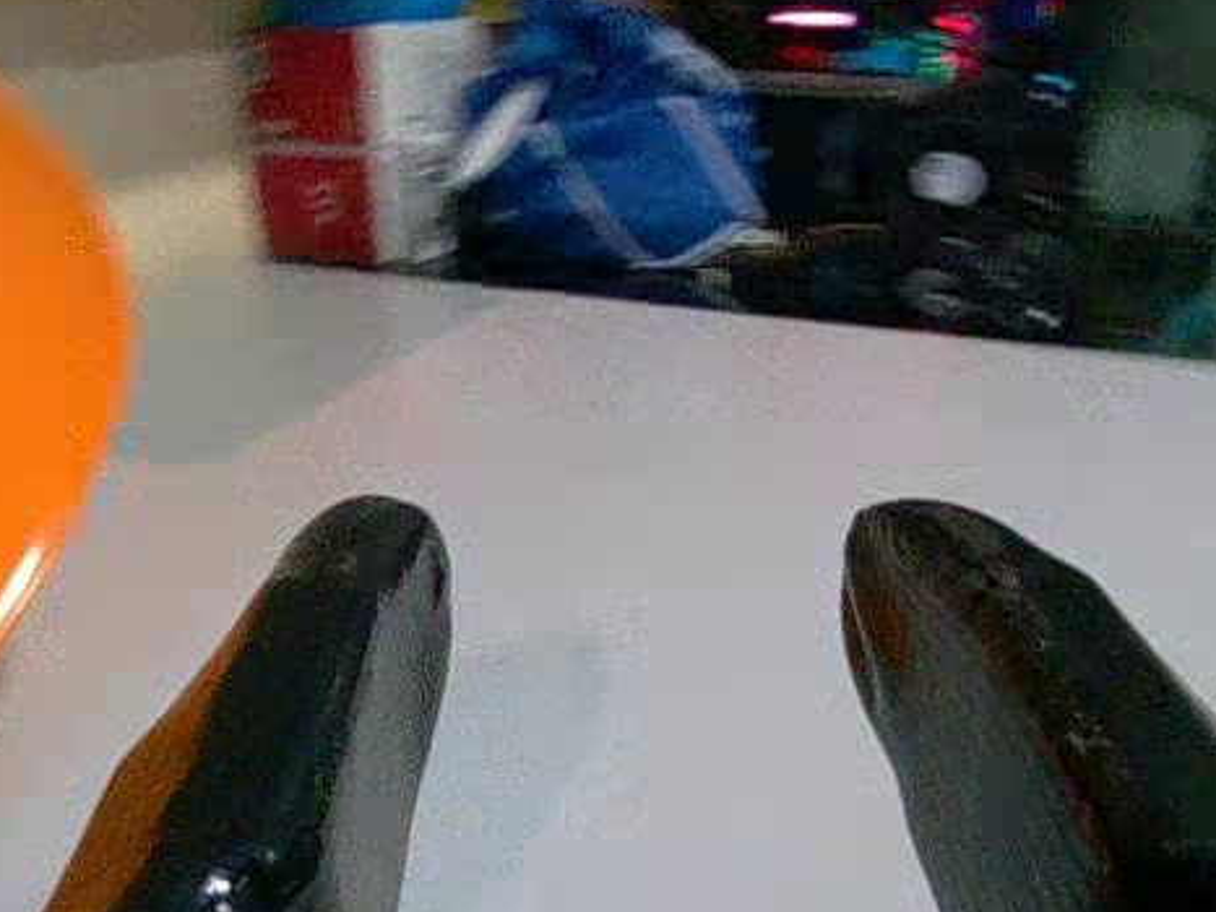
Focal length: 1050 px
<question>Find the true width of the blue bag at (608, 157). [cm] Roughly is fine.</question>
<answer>The blue bag at (608, 157): about 26 cm.</answer>
